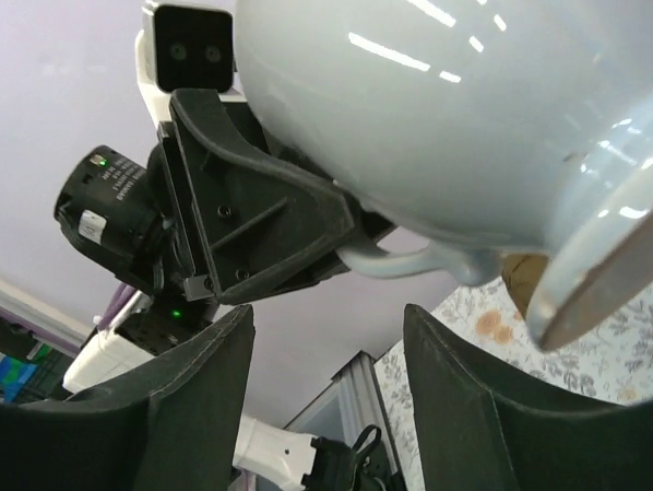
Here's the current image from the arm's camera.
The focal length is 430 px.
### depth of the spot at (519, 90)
Roughly 2.8 inches.

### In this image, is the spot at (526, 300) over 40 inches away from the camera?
nope

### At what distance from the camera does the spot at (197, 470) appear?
It's roughly 3.4 inches from the lens.

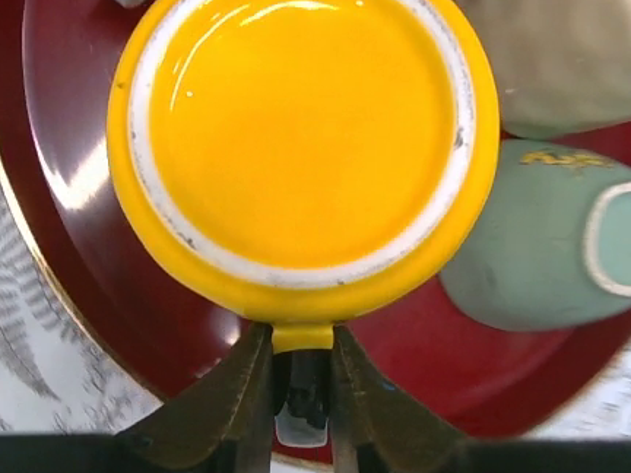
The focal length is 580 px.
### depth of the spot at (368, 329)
Roughly 9.2 inches.

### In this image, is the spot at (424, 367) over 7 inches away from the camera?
yep

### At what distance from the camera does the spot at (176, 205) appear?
It's roughly 4.4 inches from the lens.

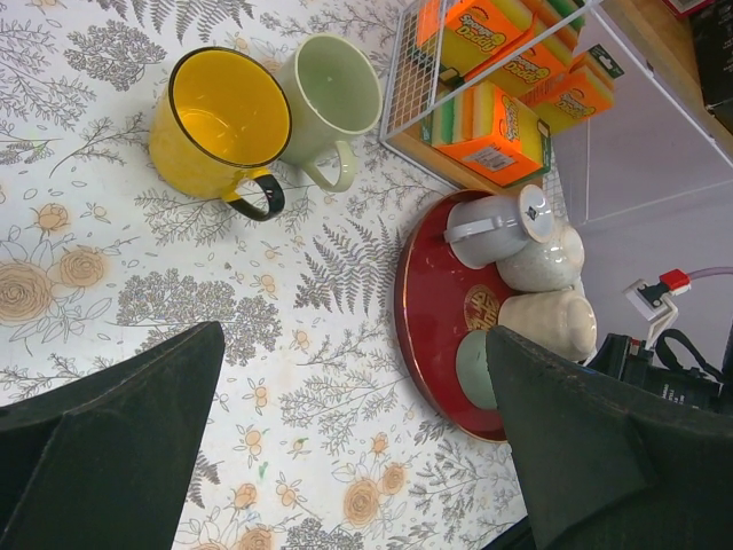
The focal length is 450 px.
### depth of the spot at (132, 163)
Roughly 13.6 inches.

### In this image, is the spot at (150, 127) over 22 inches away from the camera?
nope

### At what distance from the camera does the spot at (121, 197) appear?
It's roughly 13.3 inches from the lens.

